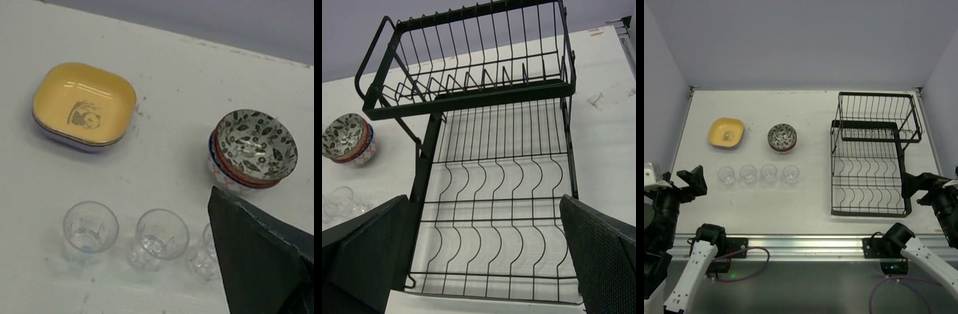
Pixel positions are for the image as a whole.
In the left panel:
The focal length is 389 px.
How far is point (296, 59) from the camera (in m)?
0.854
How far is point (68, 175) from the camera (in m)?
0.550
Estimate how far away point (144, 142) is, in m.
0.611
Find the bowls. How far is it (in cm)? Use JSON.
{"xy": [253, 148], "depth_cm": 58.3}
